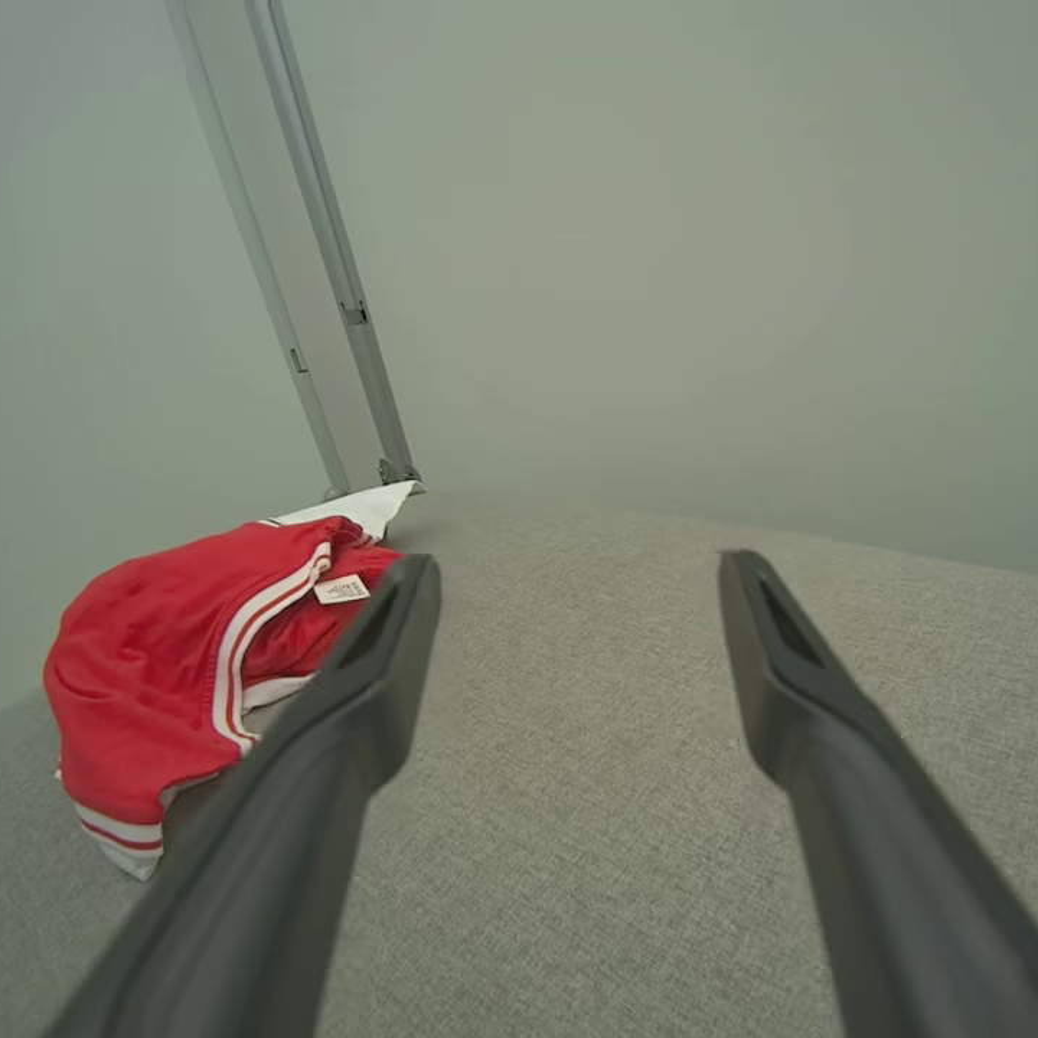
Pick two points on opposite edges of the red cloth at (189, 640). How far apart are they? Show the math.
Actual size ≈ 15.7 cm
Endpoints: (67, 790), (284, 527)
Size in the image = √((284 - 67)² + (790 - 527)²) = 341 px
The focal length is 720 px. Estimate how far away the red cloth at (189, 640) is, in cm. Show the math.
Distance from the camera = focal length × actual size / size in the image = 720 × 15.7 / 341 = 33.1 cm
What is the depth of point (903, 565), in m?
0.383
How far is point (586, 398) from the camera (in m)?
0.763
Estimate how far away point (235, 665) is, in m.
0.343
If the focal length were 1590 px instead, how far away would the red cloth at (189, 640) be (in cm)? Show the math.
Distance from the camera = focal length × actual size / size in the image = 1590 × 15.7 / 341 = 73.2 cm
